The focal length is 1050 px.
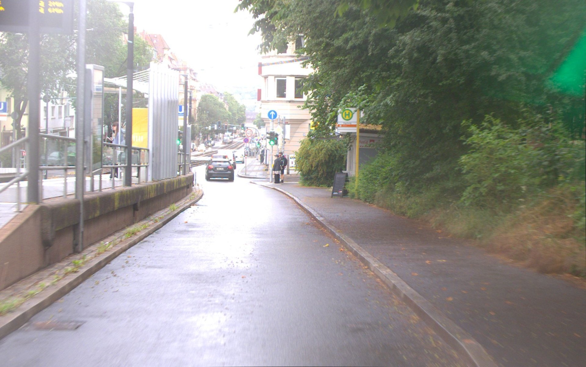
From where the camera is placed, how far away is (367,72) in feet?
76.6

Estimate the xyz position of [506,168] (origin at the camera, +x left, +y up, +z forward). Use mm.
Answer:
(-3755, 192, 18208)

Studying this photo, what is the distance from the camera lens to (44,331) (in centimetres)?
940

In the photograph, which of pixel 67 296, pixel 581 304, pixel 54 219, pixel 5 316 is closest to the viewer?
pixel 5 316

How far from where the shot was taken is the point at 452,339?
9008 millimetres

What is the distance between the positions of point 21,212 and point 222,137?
6379cm

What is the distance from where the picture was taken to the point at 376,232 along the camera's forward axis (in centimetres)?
2106

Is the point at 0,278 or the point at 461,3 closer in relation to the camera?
the point at 0,278

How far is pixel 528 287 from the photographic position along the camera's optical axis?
12.1 meters

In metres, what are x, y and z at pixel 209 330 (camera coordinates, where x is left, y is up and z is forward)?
(0.74, -1.35, 9.46)

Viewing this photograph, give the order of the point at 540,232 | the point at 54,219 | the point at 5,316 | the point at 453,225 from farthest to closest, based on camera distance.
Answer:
the point at 453,225 > the point at 540,232 > the point at 54,219 > the point at 5,316

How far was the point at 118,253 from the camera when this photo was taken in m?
15.7

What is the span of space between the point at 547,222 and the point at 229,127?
6056 centimetres

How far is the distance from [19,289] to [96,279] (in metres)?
2.12

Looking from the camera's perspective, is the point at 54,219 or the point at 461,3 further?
the point at 461,3

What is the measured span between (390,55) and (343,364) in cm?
1399

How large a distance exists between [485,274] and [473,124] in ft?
28.5

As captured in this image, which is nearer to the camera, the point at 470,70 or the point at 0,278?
the point at 0,278

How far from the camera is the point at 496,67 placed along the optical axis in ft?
67.6

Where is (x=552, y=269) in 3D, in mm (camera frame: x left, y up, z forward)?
(-3315, -1123, 13251)

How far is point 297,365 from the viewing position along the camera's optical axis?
7.93 metres

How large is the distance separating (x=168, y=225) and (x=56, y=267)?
1002cm

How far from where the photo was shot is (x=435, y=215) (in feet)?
79.2
